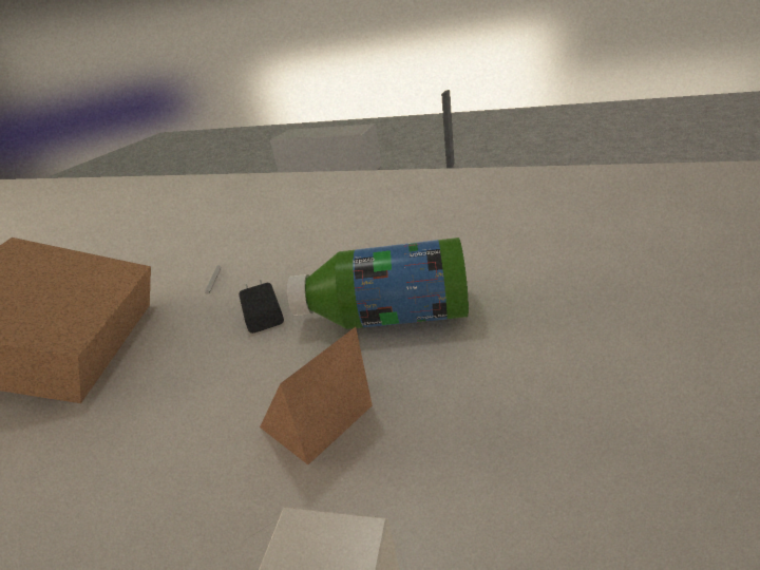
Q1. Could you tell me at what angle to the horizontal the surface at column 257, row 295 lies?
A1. 0 deg

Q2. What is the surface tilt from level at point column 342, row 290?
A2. 60 deg

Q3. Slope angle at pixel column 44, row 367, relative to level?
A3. 90 deg

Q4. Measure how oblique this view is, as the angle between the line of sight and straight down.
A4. 59 deg

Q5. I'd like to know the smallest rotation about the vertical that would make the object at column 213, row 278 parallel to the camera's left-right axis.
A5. 86 deg

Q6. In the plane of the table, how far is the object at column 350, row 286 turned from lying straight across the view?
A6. 1 deg

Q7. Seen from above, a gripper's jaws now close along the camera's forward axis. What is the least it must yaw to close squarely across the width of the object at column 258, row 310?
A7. 69 deg

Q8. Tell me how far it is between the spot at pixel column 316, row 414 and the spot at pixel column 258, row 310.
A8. 6 inches

